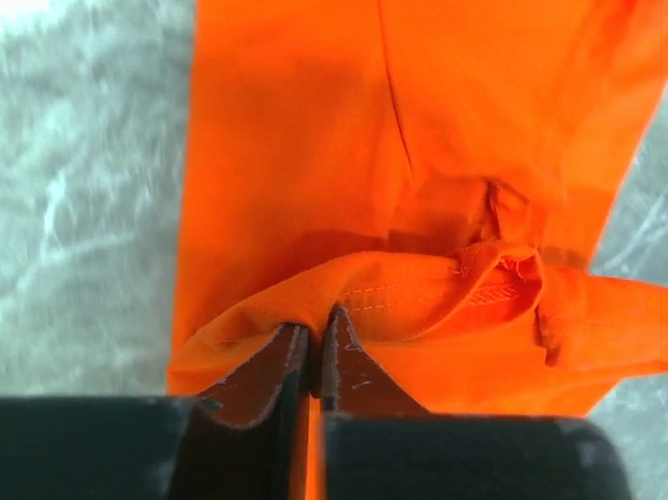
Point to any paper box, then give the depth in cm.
I can't find the paper box in this picture.
Does the pucker at 501,264 sit beyond the 11 cm mark from the camera? True or false?
true
